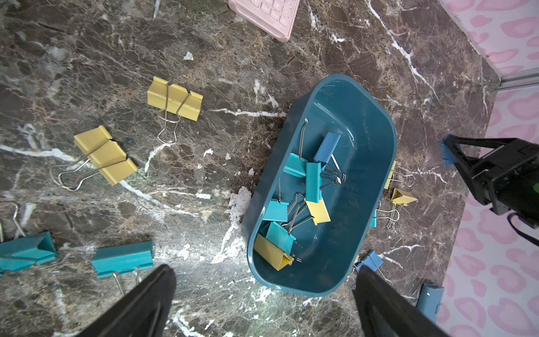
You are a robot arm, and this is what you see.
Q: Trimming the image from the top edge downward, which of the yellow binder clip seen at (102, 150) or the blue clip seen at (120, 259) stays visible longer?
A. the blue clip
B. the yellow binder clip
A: A.
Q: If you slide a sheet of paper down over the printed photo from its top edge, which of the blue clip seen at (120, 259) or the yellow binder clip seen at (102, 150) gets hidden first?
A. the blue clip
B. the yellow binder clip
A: B.
